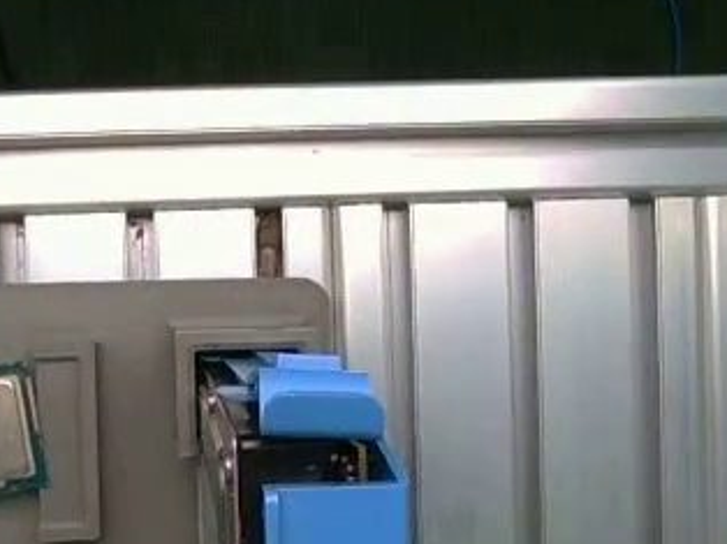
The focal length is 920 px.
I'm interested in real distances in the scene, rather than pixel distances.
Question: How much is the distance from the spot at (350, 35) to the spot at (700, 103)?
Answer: 866 millimetres

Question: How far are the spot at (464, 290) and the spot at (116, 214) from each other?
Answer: 112 millimetres

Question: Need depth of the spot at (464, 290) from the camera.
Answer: 298 millimetres

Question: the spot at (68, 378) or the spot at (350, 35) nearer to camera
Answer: The spot at (68, 378)

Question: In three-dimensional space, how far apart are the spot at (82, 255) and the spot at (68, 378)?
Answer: 40 millimetres

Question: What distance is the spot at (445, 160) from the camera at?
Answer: 298 millimetres

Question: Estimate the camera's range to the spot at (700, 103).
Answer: 311 millimetres

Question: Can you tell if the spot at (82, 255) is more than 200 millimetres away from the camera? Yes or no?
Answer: Yes

